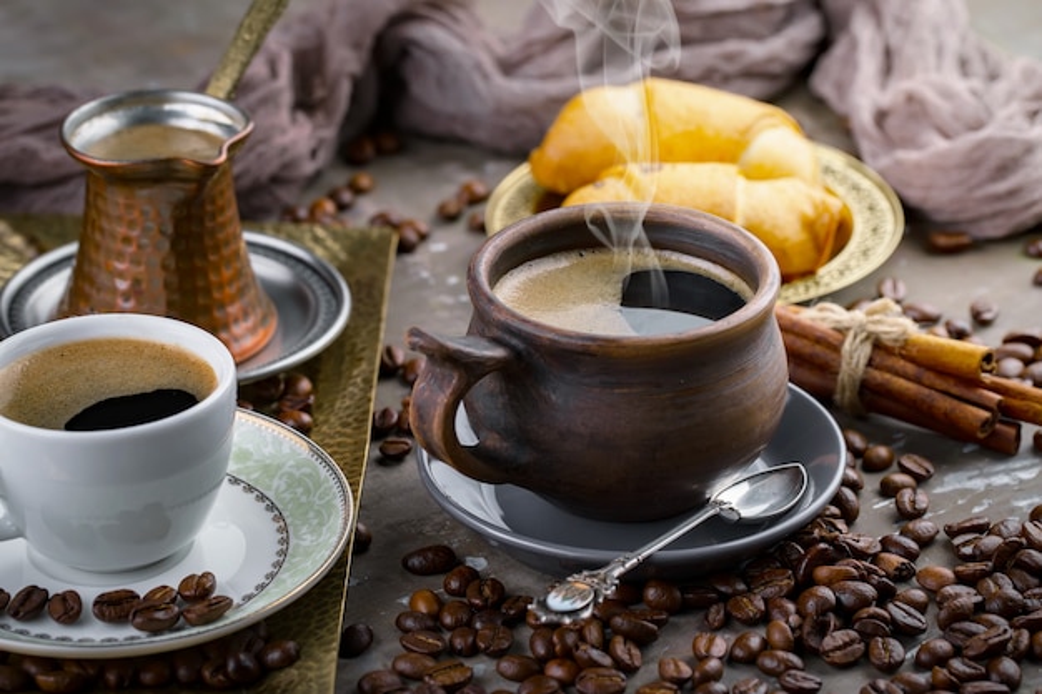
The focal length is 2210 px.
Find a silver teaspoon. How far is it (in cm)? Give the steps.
Position in the image: (723, 503)
Edges: (536, 616), (803, 470)
Span in pixels = sqrt((803 - 536)^2 + (616 - 470)^2) = 304 px
Real span ≈ 9.4 cm
Distance from the camera = focal length * real span / span in pixels = 2210 * 9.4 / 304 = 68.3 cm
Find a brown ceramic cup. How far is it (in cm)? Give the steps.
Position in the image: (606, 383)
Edges: (413, 410), (783, 350)
Span in pixels = sqrt((783 - 413)^2 + (410 - 350)^2) = 375 px
Real span ≈ 11.2 cm
Distance from the camera = focal length * real span / span in pixels = 2210 * 11.2 / 375 = 66.0 cm
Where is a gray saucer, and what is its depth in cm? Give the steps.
Position in the image: (613, 540)
Edges: (456, 520), (839, 483)
Span in pixels = sqrt((839 - 456)^2 + (520 - 483)^2) = 385 px
Real span ≈ 11.9 cm
Distance from the camera = focal length * real span / span in pixels = 2210 * 11.9 / 385 = 68.3 cm
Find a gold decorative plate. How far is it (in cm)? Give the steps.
Position in the image: (838, 178)
Edges: (488, 202), (901, 228)
Span in pixels = sqrt((901 - 488)^2 + (228 - 202)^2) = 414 px
Real span ≈ 16.8 cm
Distance from the camera = focal length * real span / span in pixels = 2210 * 16.8 / 414 = 89.7 cm
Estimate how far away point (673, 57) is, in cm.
101.6
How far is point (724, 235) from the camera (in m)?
0.69
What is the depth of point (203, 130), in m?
0.79
